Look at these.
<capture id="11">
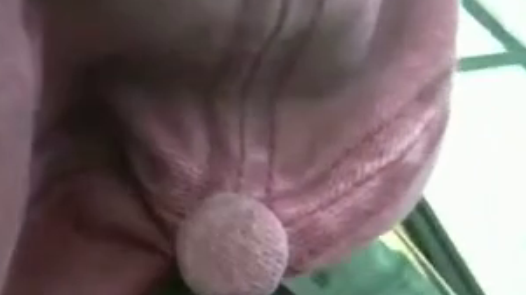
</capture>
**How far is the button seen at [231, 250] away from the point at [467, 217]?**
1638 millimetres

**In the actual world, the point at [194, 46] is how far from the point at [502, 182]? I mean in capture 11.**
1775 millimetres

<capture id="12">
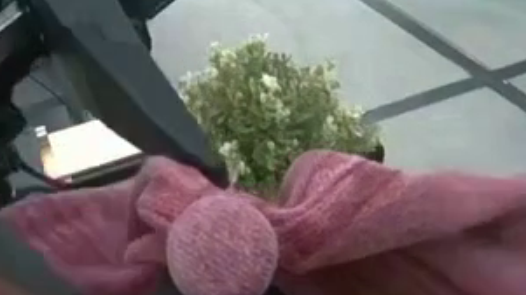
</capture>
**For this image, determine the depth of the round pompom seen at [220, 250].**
87 millimetres

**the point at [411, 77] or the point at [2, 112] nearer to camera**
The point at [2, 112]

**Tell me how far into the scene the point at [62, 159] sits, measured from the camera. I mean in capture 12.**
722 millimetres

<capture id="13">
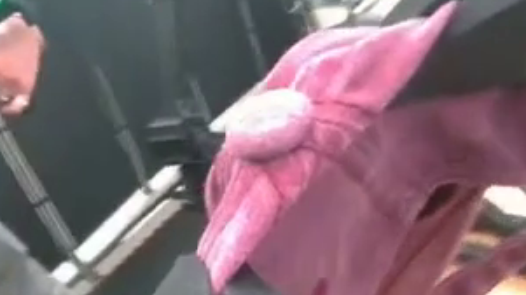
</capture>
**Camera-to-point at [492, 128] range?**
170 millimetres

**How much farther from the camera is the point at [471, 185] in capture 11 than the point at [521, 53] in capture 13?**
1546 millimetres

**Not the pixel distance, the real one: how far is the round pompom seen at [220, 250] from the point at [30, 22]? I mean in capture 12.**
114 millimetres

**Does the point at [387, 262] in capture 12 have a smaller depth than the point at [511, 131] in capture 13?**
Yes

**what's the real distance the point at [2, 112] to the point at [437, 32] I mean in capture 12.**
2494 millimetres

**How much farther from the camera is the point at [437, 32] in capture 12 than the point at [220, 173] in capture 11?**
2412 millimetres

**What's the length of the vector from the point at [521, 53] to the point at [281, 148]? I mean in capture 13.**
84 millimetres

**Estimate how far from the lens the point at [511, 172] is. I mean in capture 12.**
1883 millimetres

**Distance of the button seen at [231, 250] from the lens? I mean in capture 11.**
87 millimetres

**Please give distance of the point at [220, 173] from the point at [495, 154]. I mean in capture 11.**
1837 millimetres

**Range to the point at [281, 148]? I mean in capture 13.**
113 millimetres

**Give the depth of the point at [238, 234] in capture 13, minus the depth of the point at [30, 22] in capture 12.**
-64 millimetres

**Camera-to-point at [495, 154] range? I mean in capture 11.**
1806 millimetres

